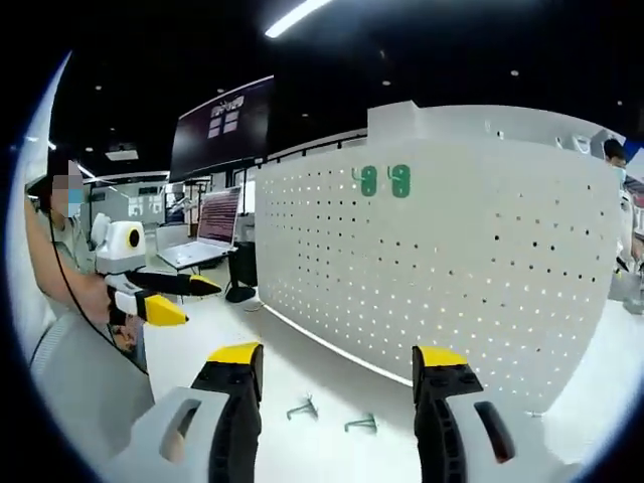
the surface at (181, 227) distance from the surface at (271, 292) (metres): 4.165
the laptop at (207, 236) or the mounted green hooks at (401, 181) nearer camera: mounted green hooks
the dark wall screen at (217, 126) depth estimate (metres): 0.643
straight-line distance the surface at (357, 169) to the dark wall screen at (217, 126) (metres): 0.695
